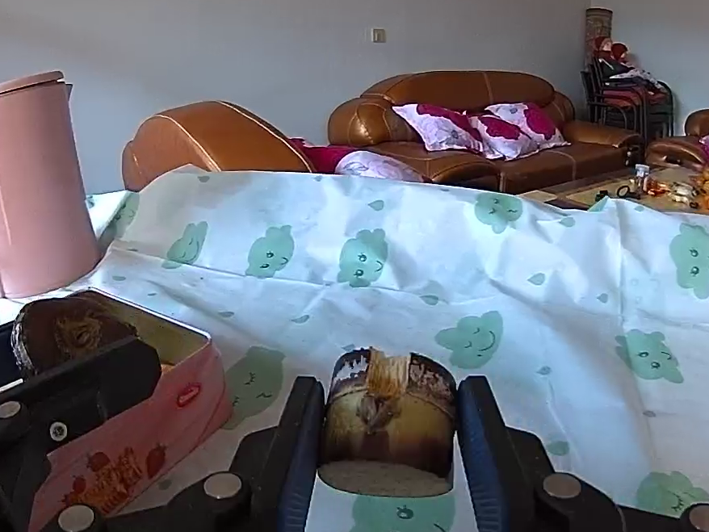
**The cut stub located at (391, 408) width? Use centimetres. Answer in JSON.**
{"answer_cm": 2.9}

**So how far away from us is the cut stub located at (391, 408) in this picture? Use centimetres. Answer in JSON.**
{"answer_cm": 10.6}

